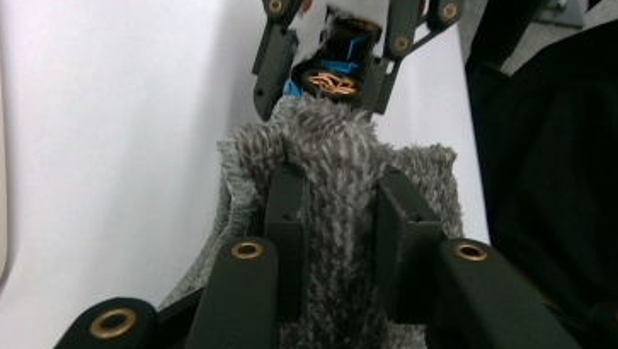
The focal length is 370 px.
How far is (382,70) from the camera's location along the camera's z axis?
0.152 m

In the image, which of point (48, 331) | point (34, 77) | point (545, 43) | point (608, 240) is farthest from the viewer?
point (545, 43)

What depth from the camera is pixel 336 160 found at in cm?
9.2

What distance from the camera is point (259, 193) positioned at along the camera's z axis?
0.098 metres

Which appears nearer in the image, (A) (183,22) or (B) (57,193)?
(B) (57,193)

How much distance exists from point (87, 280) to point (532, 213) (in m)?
0.321

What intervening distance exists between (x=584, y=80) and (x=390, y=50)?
0.314 meters

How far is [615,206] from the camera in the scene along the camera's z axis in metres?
0.284

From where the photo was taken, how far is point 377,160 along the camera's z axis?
0.096 m

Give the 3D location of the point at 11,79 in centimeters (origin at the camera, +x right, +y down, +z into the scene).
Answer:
(-19.4, -6.2, 23.5)

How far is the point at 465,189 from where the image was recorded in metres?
0.237

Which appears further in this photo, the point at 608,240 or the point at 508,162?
the point at 508,162

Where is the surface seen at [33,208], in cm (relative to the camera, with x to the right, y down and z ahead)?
(-15.6, 1.9, 20.6)

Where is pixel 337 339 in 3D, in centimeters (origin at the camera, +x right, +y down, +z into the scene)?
(0.7, 4.2, 9.5)

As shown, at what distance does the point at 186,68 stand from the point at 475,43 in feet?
1.453

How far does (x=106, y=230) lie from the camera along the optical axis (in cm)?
20.6

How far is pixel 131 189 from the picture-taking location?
21.6 cm

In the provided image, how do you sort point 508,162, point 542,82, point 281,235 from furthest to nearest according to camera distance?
point 542,82, point 508,162, point 281,235

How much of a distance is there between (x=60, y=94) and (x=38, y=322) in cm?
13.8

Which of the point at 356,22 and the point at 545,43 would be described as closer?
the point at 356,22

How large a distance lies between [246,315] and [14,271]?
203 mm

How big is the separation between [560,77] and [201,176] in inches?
14.88

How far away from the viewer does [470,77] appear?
43.3 cm
